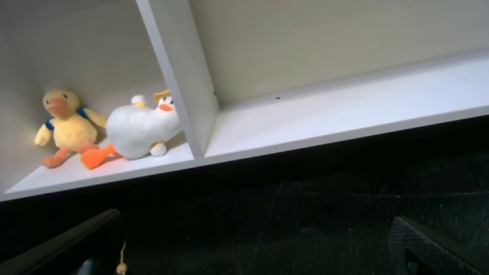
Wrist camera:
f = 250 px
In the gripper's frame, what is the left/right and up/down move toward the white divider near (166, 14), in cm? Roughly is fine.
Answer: 9 cm left; 7 cm up
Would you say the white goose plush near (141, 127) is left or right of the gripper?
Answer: Left
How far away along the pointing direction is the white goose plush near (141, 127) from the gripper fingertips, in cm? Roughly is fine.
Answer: 23 cm
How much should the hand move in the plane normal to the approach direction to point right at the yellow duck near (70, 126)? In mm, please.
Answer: 297 mm left; 105 mm down
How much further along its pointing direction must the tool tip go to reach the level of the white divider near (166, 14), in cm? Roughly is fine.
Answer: 24 cm
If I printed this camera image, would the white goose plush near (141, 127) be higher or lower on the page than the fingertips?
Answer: Higher
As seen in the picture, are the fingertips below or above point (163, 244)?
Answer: Above
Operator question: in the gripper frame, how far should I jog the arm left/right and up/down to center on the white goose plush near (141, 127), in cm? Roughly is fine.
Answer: 14 cm left; 7 cm down
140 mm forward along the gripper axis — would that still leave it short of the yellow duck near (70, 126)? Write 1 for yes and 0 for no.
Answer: 1
